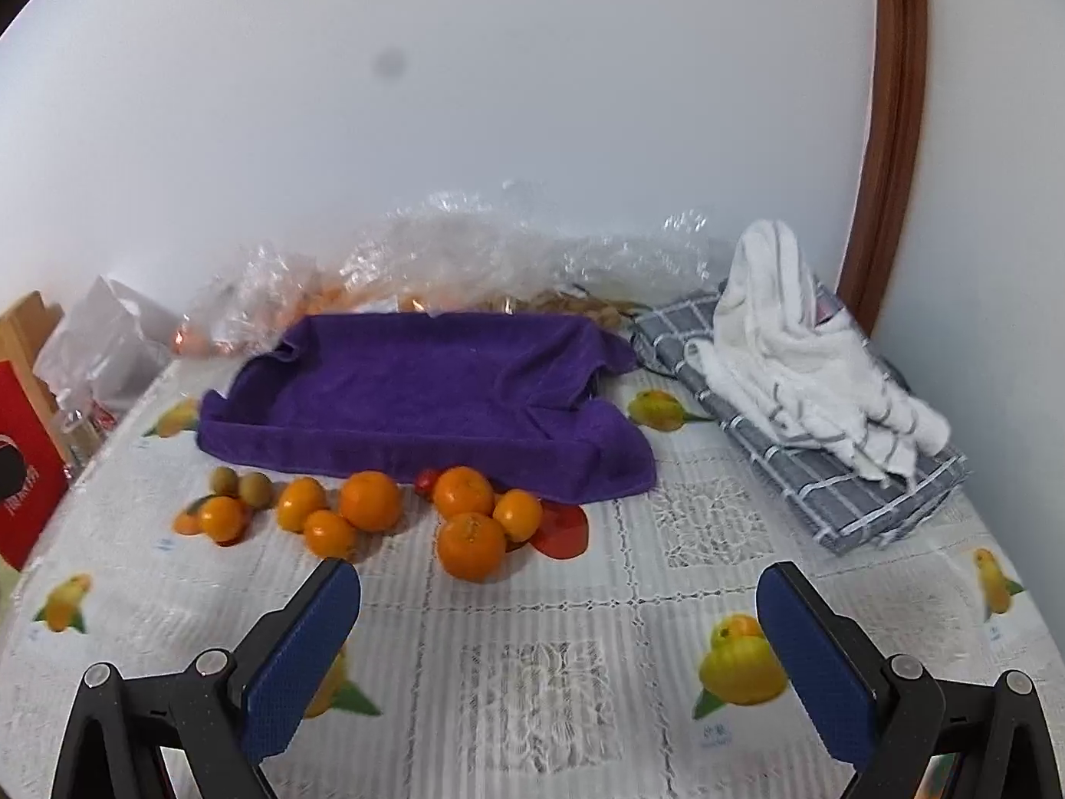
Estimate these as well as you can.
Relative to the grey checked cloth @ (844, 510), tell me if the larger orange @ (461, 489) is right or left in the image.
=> Left.
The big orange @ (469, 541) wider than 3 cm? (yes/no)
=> Yes.
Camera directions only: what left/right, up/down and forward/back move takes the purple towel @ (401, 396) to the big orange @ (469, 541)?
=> Right by 9.1 cm, down by 9.3 cm and back by 15.0 cm.
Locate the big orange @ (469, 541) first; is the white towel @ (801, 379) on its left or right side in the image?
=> Right.
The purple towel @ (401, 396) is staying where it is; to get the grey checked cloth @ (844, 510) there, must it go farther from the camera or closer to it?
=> Farther.
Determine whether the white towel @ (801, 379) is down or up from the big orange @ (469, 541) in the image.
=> Up.
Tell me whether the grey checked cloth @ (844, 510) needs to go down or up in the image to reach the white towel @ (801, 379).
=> Up.
